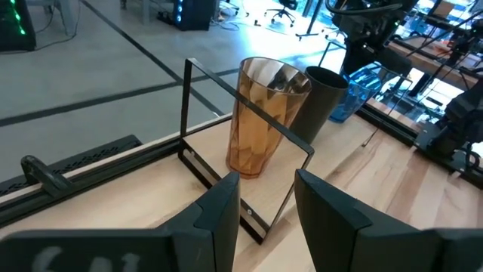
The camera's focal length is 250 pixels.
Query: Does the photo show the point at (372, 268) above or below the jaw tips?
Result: Below.
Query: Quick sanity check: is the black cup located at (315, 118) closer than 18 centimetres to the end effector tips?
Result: No.
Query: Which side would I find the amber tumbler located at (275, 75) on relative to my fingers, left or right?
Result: Right.
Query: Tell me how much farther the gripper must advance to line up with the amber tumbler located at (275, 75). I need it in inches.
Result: 9.5 inches.
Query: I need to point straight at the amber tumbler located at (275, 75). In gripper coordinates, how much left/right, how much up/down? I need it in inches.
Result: 1.3 inches to the right, then 0.9 inches up.
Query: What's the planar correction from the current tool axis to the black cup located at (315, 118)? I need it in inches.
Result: 4.5 inches to the right, then 2.2 inches down.
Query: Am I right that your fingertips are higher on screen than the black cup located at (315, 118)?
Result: No.
